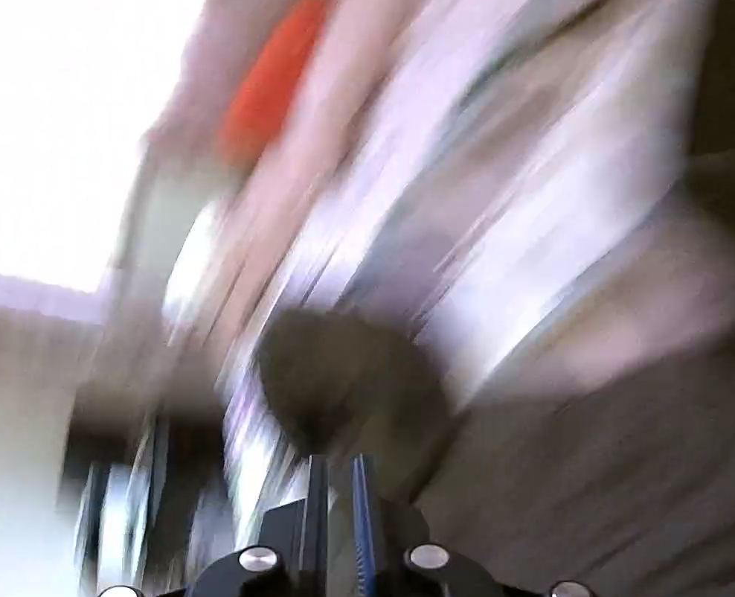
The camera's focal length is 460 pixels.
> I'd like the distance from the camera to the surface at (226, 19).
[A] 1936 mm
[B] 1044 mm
[B]
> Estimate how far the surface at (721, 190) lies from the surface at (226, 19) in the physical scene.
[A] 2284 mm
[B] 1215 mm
[B]
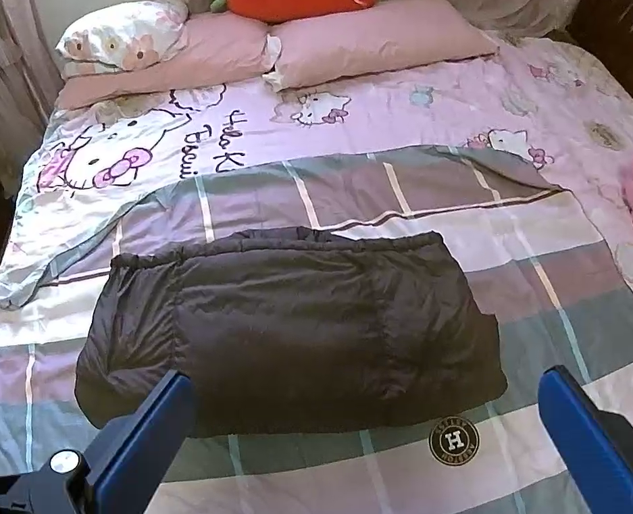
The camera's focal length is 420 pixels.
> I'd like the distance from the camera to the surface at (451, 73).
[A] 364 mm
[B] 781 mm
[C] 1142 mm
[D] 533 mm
[C]
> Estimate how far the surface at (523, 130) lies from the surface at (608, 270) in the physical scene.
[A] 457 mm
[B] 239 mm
[A]
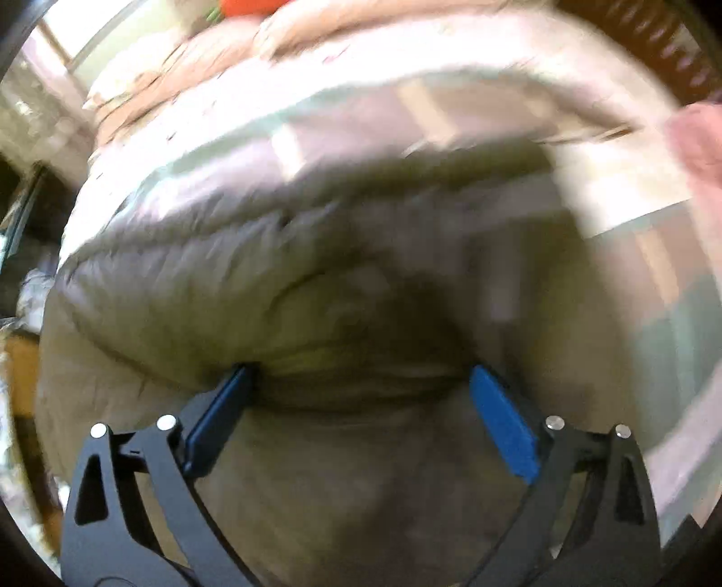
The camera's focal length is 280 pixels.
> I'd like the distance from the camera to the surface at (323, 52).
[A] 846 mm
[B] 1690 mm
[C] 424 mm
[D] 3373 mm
[C]
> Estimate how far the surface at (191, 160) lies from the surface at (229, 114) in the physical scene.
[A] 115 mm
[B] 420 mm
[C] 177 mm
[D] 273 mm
[A]
